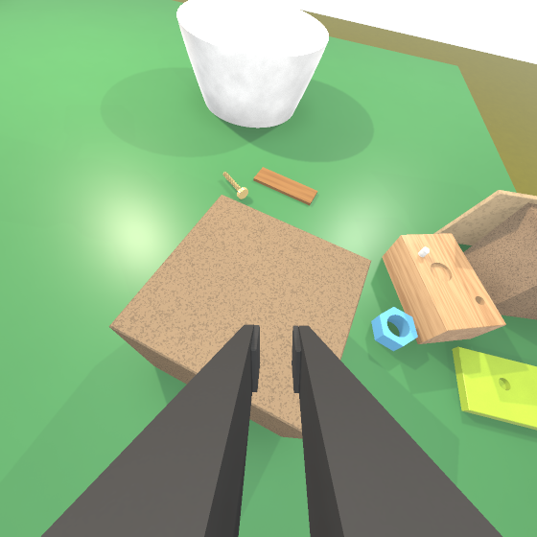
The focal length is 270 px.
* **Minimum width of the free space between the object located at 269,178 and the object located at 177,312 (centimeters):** 12.6 centimetres
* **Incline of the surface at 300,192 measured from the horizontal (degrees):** 1 degree
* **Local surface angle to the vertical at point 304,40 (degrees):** 14 degrees
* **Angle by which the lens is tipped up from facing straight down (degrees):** 32 degrees
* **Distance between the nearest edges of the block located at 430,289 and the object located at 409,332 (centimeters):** 0.7 centimetres
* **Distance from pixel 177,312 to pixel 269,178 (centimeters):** 24.8 centimetres
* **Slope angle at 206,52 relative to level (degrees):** 78 degrees
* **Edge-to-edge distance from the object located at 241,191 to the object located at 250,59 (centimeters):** 10.9 centimetres
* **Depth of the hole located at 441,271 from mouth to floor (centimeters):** 0.3 centimetres
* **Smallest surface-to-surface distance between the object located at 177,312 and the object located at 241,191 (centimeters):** 9.2 centimetres
